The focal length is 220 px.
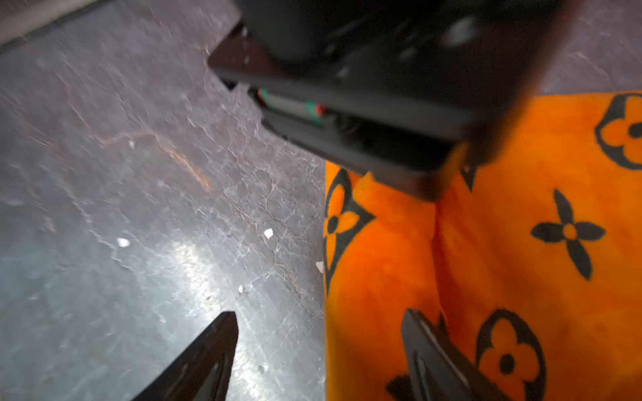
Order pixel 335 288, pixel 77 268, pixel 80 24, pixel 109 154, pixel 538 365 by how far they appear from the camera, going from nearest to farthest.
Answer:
pixel 335 288 → pixel 538 365 → pixel 77 268 → pixel 109 154 → pixel 80 24

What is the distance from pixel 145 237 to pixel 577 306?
32.4 cm

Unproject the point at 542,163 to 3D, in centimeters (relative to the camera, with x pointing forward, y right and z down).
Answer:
(18.4, 18.5, -2.7)

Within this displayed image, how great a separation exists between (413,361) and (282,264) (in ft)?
0.368

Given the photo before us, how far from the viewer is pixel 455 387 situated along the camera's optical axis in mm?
61

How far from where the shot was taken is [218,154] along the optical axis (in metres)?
0.199

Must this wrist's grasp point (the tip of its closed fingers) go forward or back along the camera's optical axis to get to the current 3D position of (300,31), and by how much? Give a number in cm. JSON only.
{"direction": "back", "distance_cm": 4.7}

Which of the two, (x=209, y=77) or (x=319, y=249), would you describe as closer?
(x=319, y=249)

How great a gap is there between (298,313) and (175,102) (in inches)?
8.18

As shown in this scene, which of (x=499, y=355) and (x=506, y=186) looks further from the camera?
(x=506, y=186)

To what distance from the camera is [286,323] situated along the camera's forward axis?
0.550 ft

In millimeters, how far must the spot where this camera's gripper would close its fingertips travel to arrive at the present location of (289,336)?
86

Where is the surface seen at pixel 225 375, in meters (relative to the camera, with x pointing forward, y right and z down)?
(0.086, -0.035, 0.063)

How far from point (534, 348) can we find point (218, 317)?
0.204 metres

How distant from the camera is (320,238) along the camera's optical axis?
181 millimetres

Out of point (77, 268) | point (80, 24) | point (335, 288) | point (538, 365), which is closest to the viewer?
point (335, 288)

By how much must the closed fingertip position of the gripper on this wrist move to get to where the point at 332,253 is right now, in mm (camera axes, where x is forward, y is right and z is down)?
(31, 8, -22)

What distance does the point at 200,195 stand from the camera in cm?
19.1

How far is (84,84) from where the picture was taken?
0.713 feet

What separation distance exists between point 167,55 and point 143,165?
0.355ft

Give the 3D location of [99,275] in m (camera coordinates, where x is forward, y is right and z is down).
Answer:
(0.178, -0.172, 0.057)

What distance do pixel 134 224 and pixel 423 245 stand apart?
0.717ft

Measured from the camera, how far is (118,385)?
0.161 metres

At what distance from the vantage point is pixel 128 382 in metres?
0.161

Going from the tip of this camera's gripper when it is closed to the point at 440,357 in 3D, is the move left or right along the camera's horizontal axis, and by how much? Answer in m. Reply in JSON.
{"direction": "right", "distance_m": 0.038}

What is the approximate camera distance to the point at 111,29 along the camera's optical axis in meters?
0.232

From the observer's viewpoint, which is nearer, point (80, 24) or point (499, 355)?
point (499, 355)
